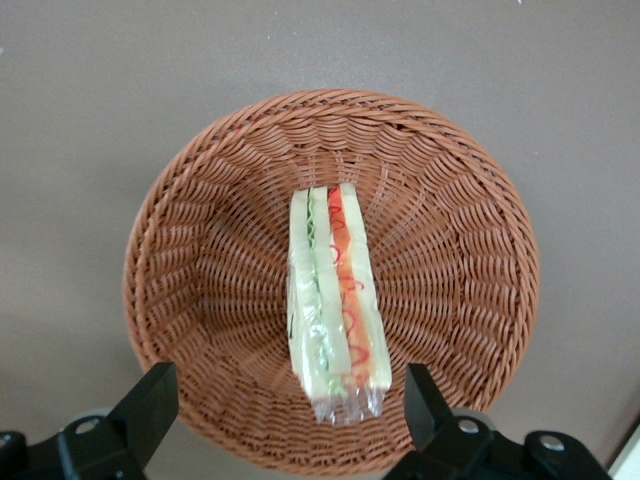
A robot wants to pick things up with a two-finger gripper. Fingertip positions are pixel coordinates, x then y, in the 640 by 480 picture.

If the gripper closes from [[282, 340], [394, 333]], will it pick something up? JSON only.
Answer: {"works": true}

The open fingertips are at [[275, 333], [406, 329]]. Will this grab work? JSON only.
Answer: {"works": true}

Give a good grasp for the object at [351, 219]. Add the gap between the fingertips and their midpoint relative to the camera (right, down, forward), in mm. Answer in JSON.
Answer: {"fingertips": [[283, 327], [394, 315]], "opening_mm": 66, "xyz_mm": [10, 45, 230]}

